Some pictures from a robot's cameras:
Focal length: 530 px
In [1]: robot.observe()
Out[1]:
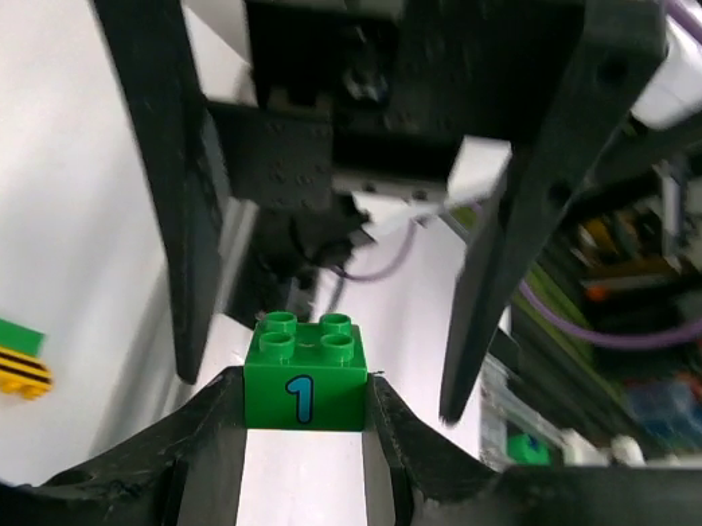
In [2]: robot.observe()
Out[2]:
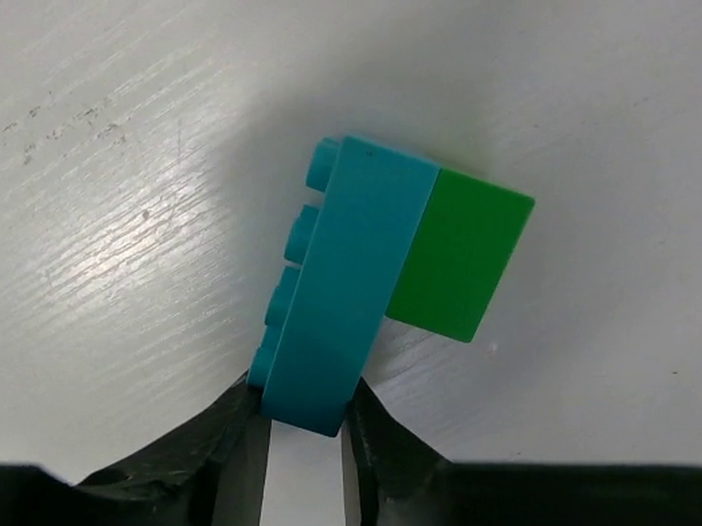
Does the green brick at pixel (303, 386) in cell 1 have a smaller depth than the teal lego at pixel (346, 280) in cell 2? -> No
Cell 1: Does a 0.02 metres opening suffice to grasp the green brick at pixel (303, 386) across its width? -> No
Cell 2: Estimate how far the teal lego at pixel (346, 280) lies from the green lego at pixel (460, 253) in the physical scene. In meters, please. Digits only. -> 0.025
